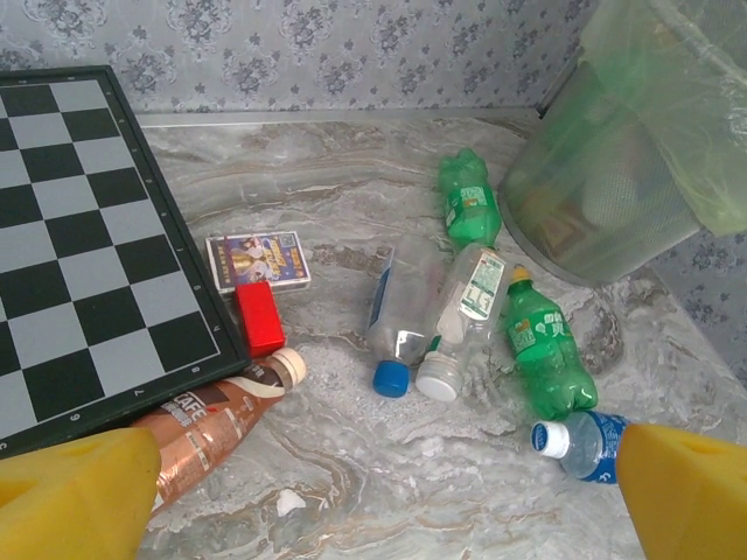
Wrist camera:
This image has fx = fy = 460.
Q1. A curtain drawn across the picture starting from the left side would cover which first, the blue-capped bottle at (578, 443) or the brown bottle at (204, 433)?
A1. the brown bottle

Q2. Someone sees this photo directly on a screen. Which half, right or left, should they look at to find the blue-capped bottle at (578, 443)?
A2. right

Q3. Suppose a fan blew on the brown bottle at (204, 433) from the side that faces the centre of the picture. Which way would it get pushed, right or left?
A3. left

